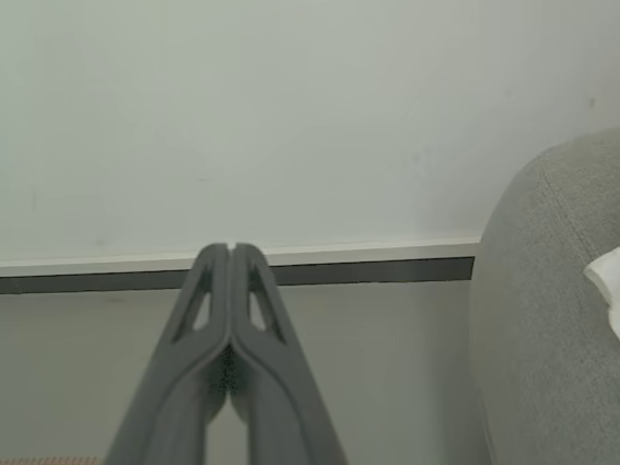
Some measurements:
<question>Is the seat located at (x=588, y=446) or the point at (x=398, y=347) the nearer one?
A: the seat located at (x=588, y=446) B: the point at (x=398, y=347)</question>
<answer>A</answer>
